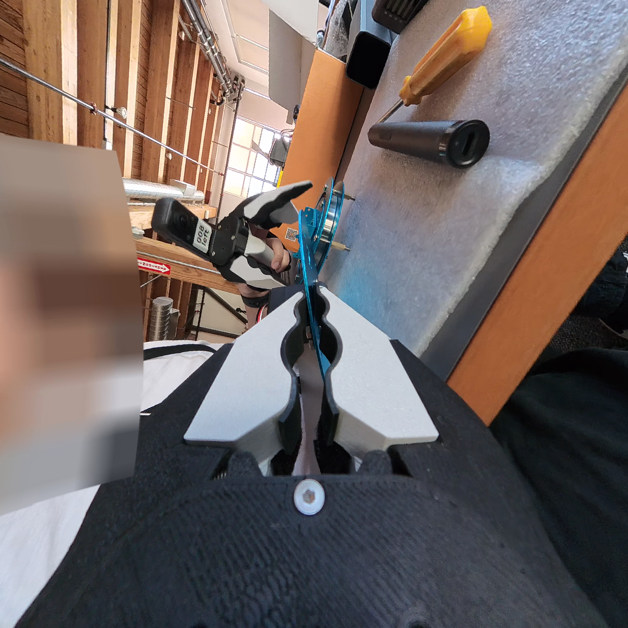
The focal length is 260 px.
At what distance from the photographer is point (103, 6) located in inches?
116.28

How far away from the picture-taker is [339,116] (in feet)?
1.354

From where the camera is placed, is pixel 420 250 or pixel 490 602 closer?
pixel 490 602

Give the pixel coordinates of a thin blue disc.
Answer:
(307, 258)

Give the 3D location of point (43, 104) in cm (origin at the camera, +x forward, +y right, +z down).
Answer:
(268.9, -276.6, -214.2)

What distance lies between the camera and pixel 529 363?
3.93 inches

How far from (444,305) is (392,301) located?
0.137 feet

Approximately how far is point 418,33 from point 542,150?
0.228 m

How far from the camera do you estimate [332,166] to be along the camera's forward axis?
1.433 ft

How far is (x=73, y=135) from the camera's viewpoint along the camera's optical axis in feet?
9.580

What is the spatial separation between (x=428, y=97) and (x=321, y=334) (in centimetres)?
17.4

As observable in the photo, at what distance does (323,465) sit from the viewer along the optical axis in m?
0.177

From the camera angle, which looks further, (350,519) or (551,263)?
(551,263)

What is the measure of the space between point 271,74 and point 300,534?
34.30 inches

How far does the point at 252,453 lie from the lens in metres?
0.067

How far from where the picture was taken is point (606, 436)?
0.535 feet

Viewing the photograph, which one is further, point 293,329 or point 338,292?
point 338,292

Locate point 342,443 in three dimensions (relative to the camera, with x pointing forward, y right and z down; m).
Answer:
(0.073, 0.008, 0.036)
